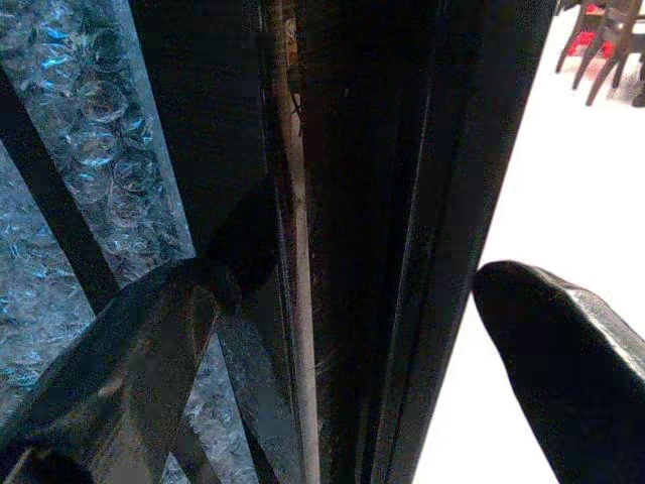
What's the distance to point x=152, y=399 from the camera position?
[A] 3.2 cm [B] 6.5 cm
B
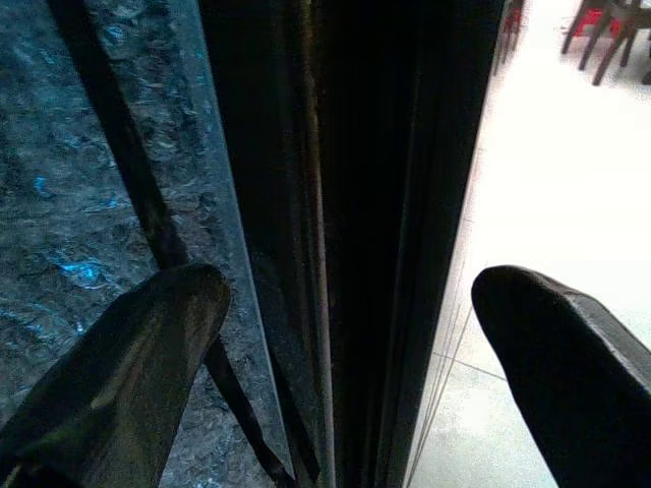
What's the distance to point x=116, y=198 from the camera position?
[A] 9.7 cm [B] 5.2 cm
A
